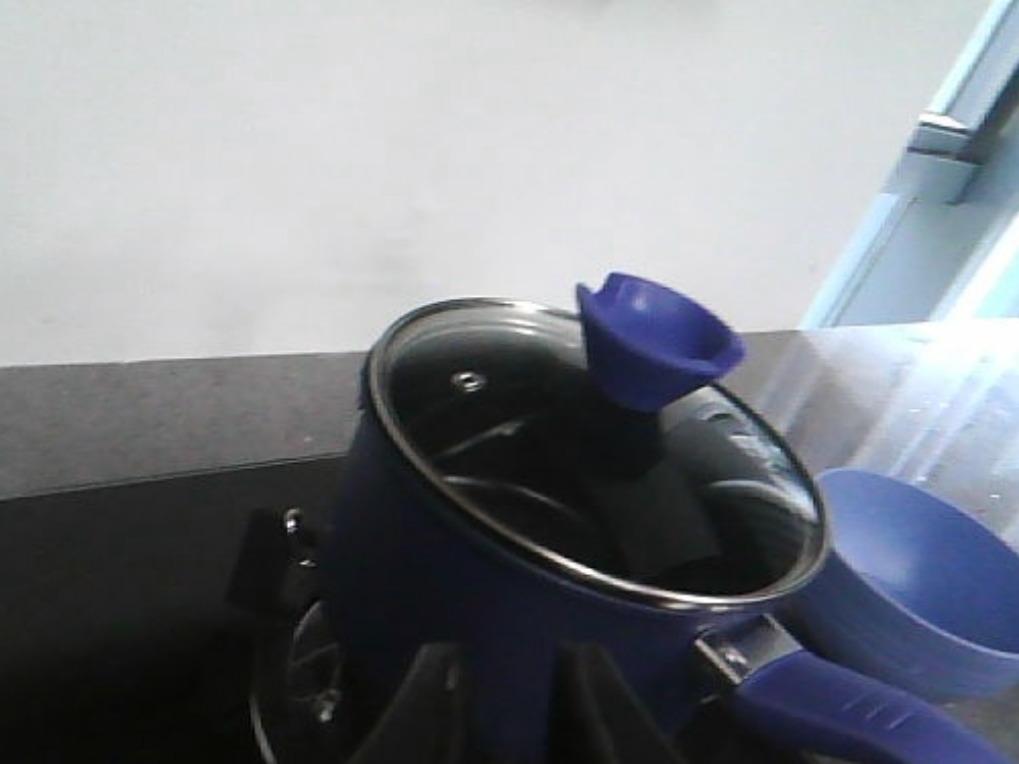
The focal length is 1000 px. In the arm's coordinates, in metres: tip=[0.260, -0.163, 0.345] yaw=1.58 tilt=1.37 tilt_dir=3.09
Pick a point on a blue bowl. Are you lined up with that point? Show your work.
Blue bowl: at (916, 626)
Where the gripper would land if lowered straight down: below the image
Offset right in the image ≈ 0.261 m
Offset up in the image ≈ 0.271 m
Image right, in the arm's axes = (cos(yaw), sin(yaw)) = (cos(1.58), sin(1.58)) = (-0.009, 1.000)
Image up, in the arm's axes = (-sin(yaw), cos(yaw)) = (-1.000, -0.009)
Move = offset right × image right + offset up × image up = 0.261 × (-0.009, 1.000) + 0.271 × (-1.000, -0.009) = (-0.273, 0.259) m
New position = tip + move = (0.260, -0.163) + (-0.273, 0.259) = (-0.013, 0.096) m
Distance to move = √((-0.273)² + 0.259²) = 0.376 m
Lined up (within 0.02 m)? 0.376 ≥ 0.02, so no
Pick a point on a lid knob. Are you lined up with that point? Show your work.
Lid knob: at (653, 345)
Where the gripper would land if lowered straight down: below the image
Offset right in the image ≈ 0.065 m
Offset up in the image ≈ 0.212 m
Image right, in the arm's axes = (cos(yaw), sin(yaw)) = (cos(1.58), sin(1.58)) = (-0.009, 1.000)
Image up, in the arm's axes = (-sin(yaw), cos(yaw)) = (-1.000, -0.009)
Move = offset right × image right + offset up × image up = 0.065 × (-0.009, 1.000) + 0.212 × (-1.000, -0.009) = (-0.213, 0.063) m
New position = tip + move = (0.260, -0.163) + (-0.213, 0.063) = (0.047, -0.100) m
Distance to move = √((-0.213)² + 0.063²) = 0.222 m
Lined up (within 0.02 m)? 0.222 ≥ 0.02, so no
